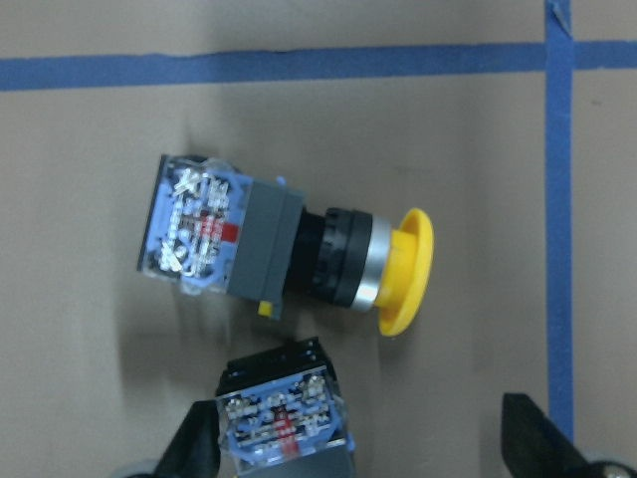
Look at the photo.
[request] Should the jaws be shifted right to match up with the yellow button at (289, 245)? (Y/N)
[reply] N
